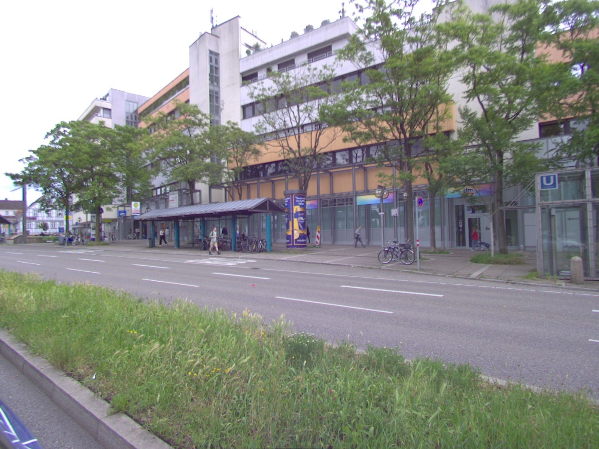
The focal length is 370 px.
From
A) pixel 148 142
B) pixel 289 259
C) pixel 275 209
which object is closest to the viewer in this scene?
pixel 289 259

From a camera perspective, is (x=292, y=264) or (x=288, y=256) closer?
(x=292, y=264)

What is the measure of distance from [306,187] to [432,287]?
745 inches

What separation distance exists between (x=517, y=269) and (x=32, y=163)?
4522 cm

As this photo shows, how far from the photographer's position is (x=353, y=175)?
29.8 m

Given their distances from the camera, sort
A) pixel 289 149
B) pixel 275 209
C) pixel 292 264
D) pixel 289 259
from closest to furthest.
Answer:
1. pixel 292 264
2. pixel 289 259
3. pixel 275 209
4. pixel 289 149

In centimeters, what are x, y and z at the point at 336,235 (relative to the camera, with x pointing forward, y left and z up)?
(3350, -331, -96)

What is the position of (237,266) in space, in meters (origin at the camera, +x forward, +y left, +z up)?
(19.01, 3.14, -2.09)

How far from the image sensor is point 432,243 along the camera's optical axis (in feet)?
94.3

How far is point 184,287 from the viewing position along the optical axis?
35.2 feet

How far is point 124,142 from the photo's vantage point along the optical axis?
38.0 m

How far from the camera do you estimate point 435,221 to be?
23968 millimetres

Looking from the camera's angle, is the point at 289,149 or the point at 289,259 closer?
the point at 289,259

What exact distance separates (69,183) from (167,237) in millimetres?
13039

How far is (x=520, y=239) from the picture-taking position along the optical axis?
25.4 m

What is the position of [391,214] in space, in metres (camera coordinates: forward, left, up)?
(27.63, -6.82, 0.70)

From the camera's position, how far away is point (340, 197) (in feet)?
100

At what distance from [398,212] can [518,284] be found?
15629 mm

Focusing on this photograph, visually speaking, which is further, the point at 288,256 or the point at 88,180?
the point at 88,180

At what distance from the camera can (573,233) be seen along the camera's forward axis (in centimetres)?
2366

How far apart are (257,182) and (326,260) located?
2060 cm

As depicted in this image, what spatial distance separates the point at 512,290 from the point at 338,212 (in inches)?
904

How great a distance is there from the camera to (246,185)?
38.9 m
